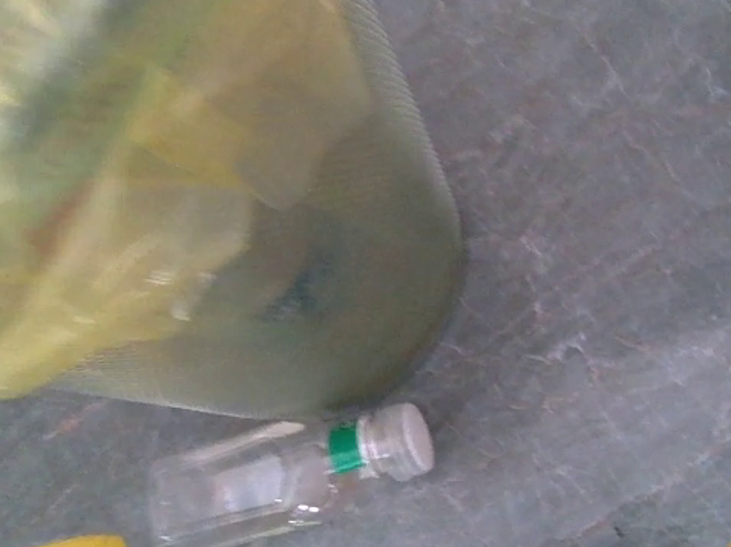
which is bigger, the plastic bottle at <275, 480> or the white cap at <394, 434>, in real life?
the plastic bottle

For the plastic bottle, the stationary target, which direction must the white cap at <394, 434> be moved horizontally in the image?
left

